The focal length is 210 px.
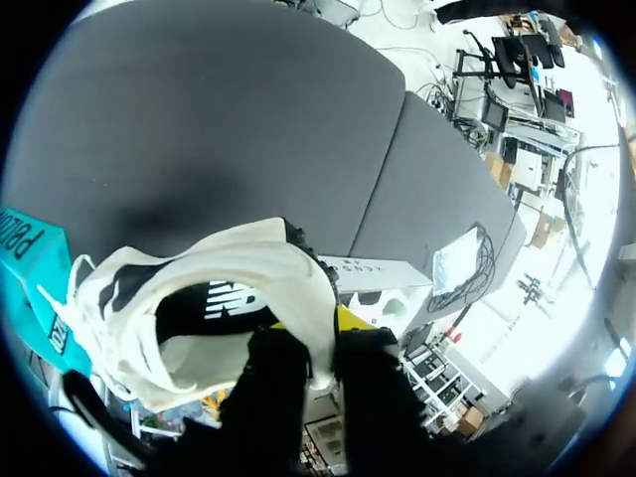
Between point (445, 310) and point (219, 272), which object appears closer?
point (219, 272)

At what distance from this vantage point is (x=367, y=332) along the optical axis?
82mm

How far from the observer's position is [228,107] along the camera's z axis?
0.218m

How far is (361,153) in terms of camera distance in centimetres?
32.5

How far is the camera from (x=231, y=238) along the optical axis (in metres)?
0.135

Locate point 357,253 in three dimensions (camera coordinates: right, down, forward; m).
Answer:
(0.072, 0.040, 0.414)

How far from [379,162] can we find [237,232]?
29.0cm

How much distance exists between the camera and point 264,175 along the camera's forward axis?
0.280 m

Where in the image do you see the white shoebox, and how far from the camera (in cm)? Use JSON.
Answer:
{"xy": [383, 283], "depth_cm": 34.4}

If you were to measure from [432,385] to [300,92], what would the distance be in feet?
15.807

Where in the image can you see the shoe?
[200, 299]

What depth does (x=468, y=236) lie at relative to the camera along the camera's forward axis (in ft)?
1.828

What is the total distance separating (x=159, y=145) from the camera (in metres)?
0.197

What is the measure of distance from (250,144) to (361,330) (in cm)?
26.0

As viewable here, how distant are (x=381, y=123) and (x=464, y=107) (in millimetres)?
1495

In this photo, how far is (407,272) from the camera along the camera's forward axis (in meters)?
0.427

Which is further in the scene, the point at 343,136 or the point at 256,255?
the point at 343,136

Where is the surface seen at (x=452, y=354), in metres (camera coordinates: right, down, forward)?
(2.897, 2.655, 3.387)

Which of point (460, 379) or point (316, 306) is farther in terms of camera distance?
point (460, 379)
